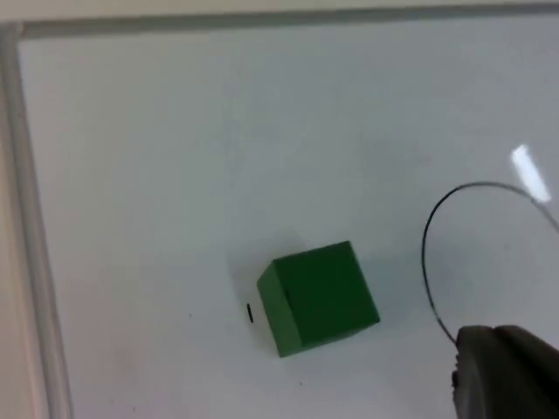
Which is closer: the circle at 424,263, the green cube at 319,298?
The green cube
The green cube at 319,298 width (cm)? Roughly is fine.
6 cm
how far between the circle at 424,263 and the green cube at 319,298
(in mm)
117 mm
